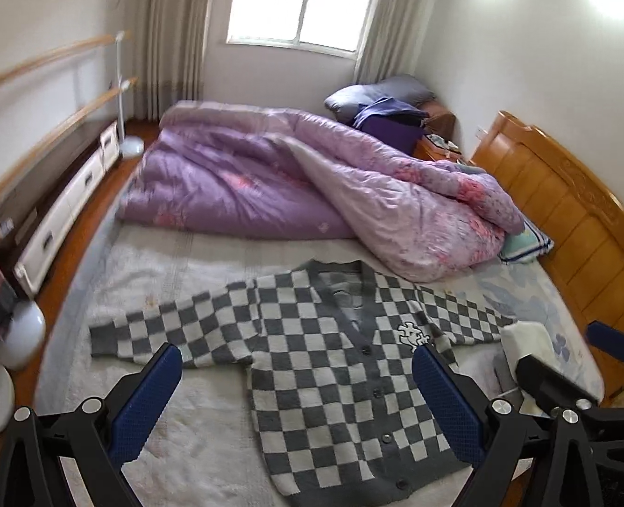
Measured from the camera, point (62, 277) is 108.1cm away.
Looking through the camera, the cardigan at (335, 384) is about 58.6cm away.
The actual distance between point (452, 470) and the cardigan at (335, 384) is close to 37.6cm.
From where the picture was taken, point (273, 501) is about 38.7cm away.
